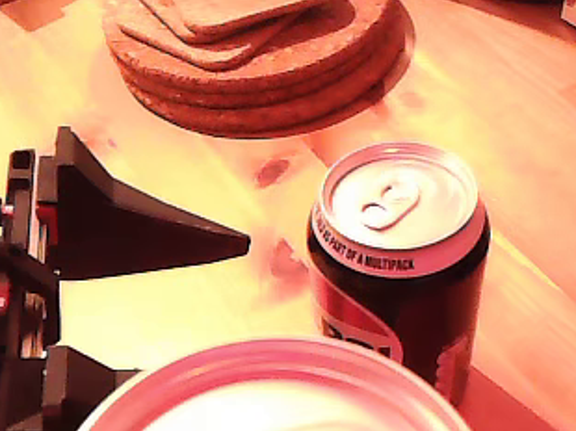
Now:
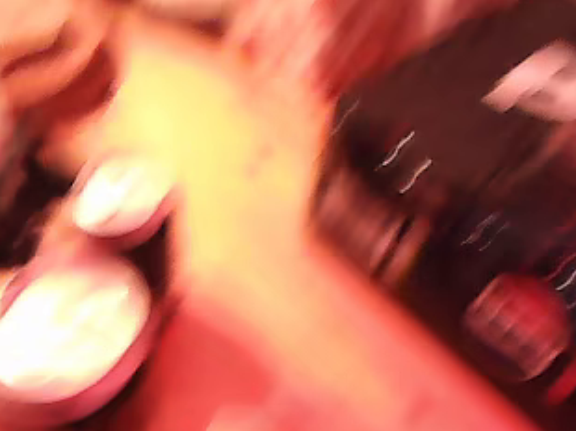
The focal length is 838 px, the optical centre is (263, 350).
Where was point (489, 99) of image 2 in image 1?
out of view
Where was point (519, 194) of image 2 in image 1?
out of view
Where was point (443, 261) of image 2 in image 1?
out of view
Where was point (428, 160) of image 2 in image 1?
out of view
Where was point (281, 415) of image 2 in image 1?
out of view
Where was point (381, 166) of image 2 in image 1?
out of view
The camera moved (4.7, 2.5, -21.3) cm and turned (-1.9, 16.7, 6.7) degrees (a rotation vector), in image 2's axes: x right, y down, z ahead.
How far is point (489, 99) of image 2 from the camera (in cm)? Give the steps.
In image 1: out of view, so can't triangulate
Depth ≈ 56.8 cm
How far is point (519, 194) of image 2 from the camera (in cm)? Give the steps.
In image 1: out of view, so can't triangulate
Depth ≈ 51.8 cm
